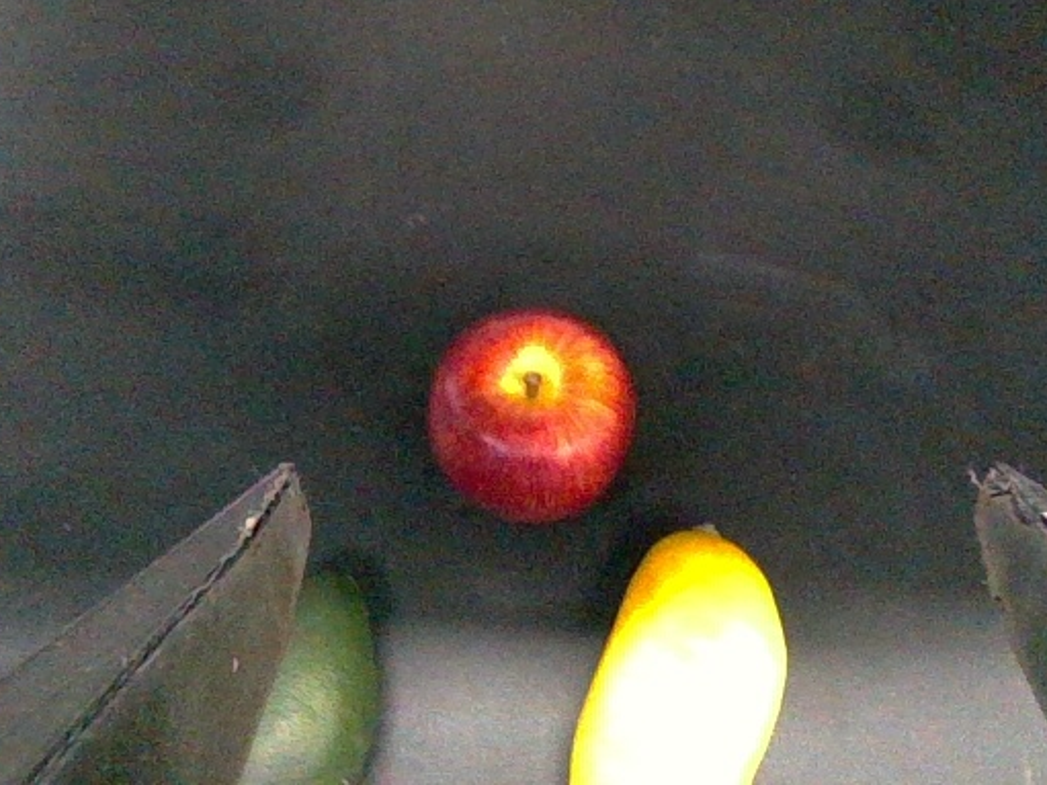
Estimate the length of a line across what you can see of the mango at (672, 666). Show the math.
True size ≈ 5.9 cm
Edge pixels: (605, 644), (781, 703)
Size in the image = sqrt((781 - 605)^2 + (703 - 644)^2) = 186 px
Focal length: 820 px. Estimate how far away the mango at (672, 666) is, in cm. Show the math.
Distance = focal length * true size / size in the image = 820 * 5.9 / 186 = 26.0 cm
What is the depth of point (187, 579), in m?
0.08
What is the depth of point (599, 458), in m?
0.28
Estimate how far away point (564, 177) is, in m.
0.41
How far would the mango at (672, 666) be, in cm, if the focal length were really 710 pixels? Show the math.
Distance = focal length * true size / size in the image = 710 * 5.9 / 186 = 22.5 cm
